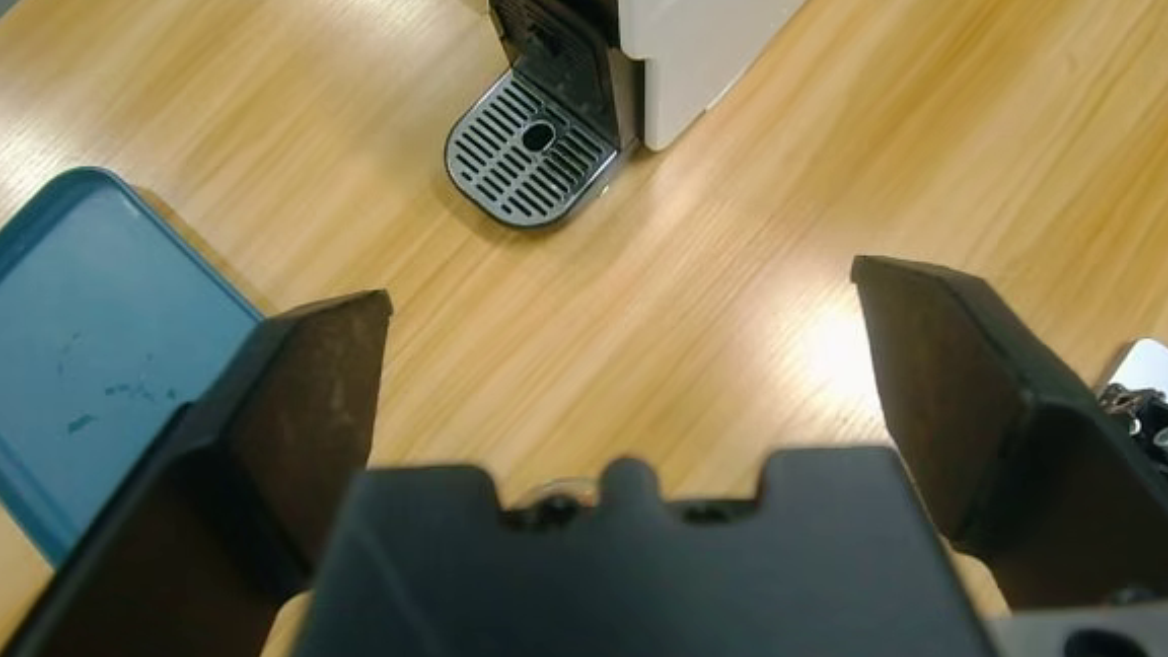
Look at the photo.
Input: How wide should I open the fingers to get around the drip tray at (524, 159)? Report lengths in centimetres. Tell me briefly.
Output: Measured across, the drip tray at (524, 159) comes to 8.3 centimeters.
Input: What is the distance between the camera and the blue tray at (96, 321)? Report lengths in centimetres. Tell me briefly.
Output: Along the camera's viewing axis, the blue tray at (96, 321) is 35.2 centimeters out.
